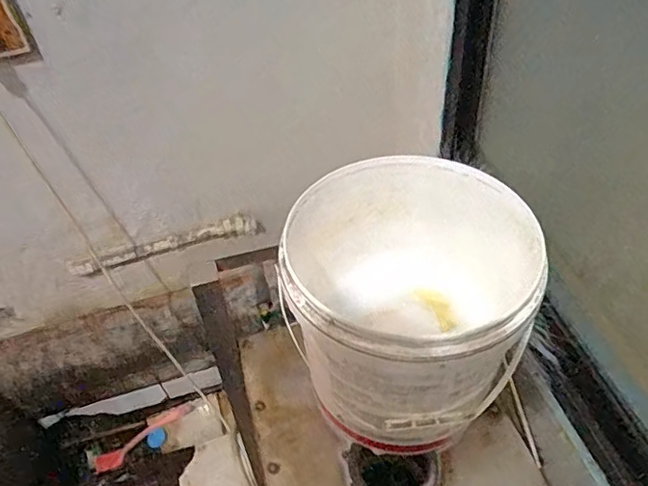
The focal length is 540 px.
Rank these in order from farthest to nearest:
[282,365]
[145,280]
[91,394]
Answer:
[91,394] > [145,280] > [282,365]

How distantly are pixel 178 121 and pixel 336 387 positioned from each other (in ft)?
2.351

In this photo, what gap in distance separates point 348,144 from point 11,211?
76.0 cm

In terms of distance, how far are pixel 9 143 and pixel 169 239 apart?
0.364m

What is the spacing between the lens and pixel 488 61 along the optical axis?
83.3cm

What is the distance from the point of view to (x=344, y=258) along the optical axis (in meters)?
0.811

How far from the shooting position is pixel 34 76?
88.1 centimetres

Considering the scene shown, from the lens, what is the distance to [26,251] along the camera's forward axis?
1.155m

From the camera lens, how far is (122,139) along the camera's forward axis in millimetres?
1076

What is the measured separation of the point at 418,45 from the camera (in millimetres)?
1177

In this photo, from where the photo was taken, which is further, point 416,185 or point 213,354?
point 213,354

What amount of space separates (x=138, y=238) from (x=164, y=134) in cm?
23.6

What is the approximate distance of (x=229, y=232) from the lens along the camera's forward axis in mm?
1206

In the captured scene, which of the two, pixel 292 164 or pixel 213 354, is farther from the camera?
pixel 213 354

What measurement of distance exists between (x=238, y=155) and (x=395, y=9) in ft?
1.522

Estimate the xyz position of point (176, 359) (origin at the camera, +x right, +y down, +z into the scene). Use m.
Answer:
(-0.396, 0.313, 1.451)

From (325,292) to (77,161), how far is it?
1.957 ft

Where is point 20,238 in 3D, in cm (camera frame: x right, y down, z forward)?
(-63.9, -0.9, 113.5)

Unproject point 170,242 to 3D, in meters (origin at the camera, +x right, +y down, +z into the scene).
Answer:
(-0.347, -0.001, 1.215)

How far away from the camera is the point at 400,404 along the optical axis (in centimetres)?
63.8

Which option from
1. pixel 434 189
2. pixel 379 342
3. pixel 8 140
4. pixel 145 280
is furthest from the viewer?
pixel 145 280

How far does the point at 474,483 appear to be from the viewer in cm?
72.1

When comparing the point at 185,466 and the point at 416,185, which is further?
the point at 185,466
